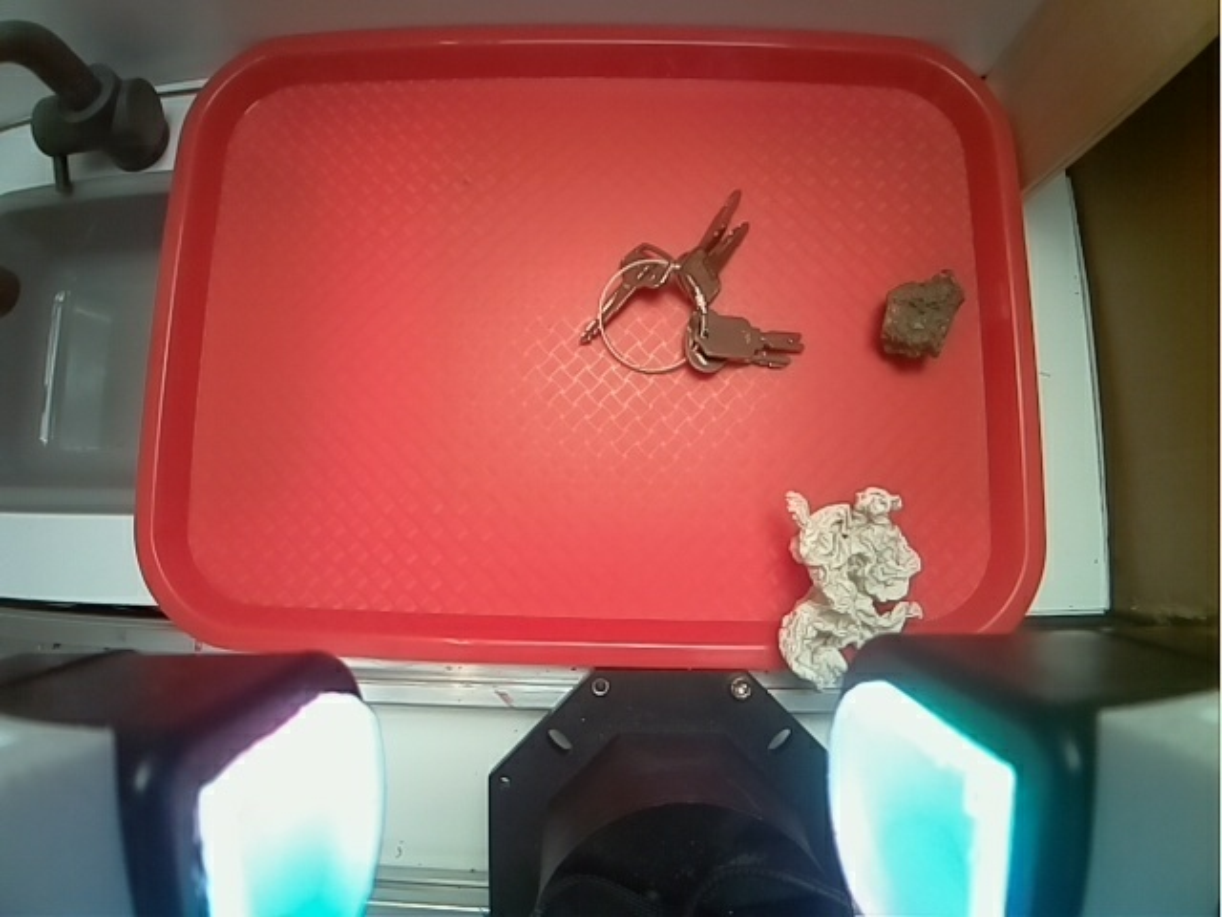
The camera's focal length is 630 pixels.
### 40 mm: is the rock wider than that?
No.

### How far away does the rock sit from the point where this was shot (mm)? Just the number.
272

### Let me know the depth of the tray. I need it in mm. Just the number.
290

